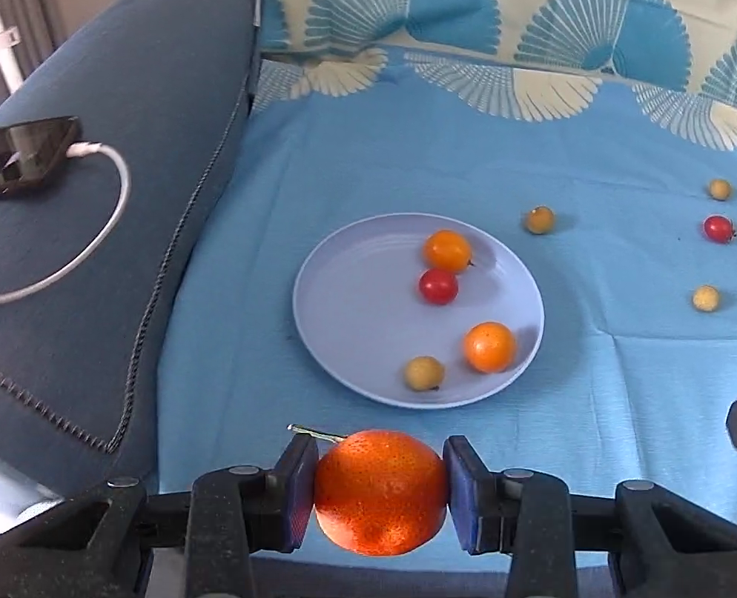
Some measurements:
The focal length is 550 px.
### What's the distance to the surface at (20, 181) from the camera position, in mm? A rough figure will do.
Maybe 290 millimetres.

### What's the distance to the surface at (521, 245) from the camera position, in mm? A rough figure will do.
Maybe 497 millimetres.

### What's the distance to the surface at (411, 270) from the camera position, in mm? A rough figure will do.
Maybe 460 millimetres.

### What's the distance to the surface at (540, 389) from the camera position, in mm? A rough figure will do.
Maybe 396 millimetres.

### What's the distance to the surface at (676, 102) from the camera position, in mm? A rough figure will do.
Maybe 635 millimetres.

